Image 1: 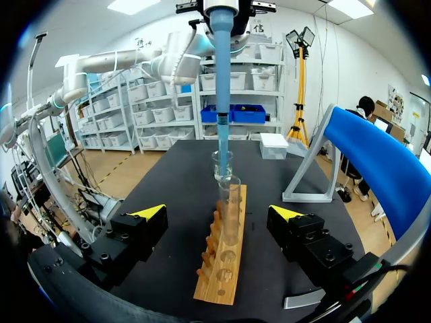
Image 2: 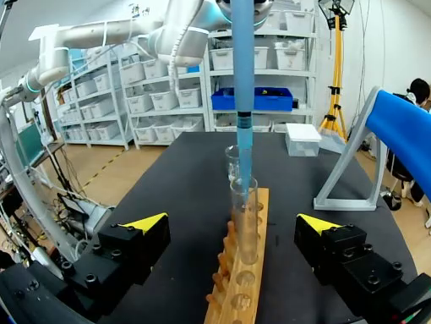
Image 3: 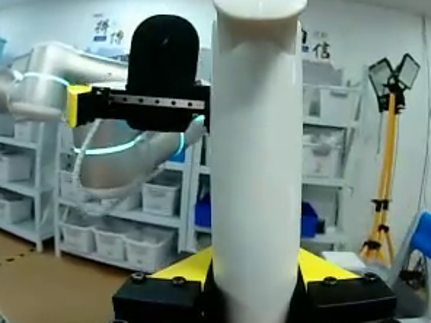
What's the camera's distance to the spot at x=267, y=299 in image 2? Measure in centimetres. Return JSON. {"value_cm": 20}
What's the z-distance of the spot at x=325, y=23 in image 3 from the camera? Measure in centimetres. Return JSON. {"value_cm": 249}
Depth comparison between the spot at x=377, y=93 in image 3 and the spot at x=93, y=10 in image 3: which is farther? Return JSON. {"value": "spot at x=93, y=10 in image 3"}
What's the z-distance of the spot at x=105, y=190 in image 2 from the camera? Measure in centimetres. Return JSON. {"value_cm": 172}
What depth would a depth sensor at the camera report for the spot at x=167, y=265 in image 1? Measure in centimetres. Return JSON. {"value_cm": 21}
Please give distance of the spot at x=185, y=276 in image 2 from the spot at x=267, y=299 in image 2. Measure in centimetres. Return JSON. {"value_cm": 14}
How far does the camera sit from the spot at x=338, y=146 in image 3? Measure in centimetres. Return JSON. {"value_cm": 194}
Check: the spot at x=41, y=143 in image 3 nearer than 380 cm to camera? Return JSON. {"value": true}
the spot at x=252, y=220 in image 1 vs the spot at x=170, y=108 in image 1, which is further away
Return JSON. {"value": "spot at x=170, y=108 in image 1"}
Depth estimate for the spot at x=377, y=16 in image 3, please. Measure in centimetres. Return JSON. {"value_cm": 240}
